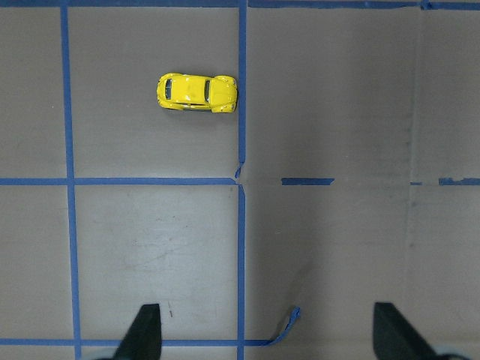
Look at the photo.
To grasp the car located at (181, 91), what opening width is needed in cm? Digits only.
4.3
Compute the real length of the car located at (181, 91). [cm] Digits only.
10.5
